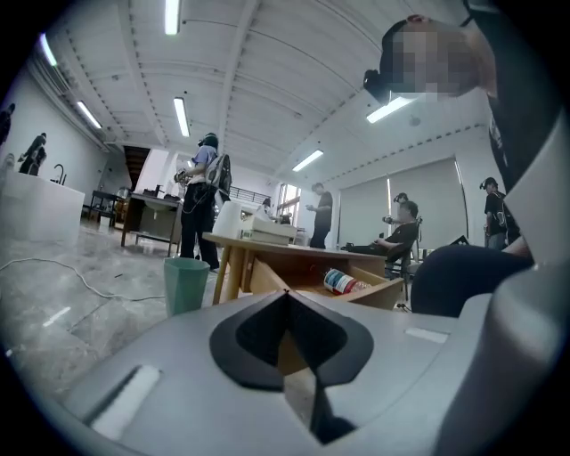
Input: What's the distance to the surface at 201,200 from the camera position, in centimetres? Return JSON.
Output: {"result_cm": 128.4}
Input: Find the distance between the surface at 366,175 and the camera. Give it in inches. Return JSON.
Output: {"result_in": 142.5}
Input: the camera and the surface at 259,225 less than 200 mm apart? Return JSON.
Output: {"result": false}
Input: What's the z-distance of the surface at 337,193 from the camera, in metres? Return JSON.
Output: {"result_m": 4.659}
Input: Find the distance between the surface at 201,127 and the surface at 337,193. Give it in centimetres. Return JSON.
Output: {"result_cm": 475.4}
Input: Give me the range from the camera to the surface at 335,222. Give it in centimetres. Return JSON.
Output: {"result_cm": 458.5}
